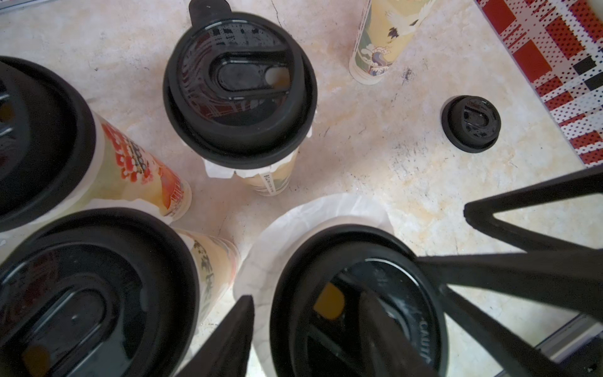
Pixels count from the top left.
The black round plastic lid located at (288, 327) is located 1.2 centimetres from the end effector's fingertips.
The thin whitish round leak-proof paper located at (325, 209) appears at a camera distance of 10.7 centimetres.
Aiming the tool tip at the thin whitish round leak-proof paper located at (325, 209) without moving forward requires 1.1 centimetres right and 3.0 centimetres up.
